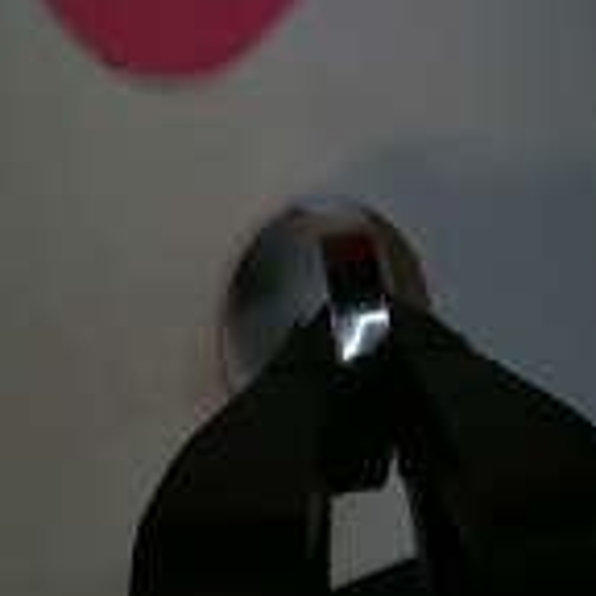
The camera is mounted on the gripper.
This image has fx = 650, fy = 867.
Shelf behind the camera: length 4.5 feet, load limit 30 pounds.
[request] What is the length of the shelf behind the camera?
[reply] The shelf is listed as 4.5 feet long.
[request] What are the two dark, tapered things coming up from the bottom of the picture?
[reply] They are the black fingers of a gripper.
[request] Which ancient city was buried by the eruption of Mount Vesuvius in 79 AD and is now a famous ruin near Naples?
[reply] Pompeii
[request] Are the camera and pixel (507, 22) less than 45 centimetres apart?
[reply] Yes
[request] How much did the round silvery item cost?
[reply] I can't tell its price from the photo.
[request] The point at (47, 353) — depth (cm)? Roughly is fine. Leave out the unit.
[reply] 19
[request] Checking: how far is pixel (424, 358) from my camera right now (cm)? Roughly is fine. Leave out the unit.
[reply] 11
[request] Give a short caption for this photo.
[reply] Gripper holding a shiny metal object
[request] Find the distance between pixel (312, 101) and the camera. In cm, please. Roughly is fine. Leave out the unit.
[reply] 20
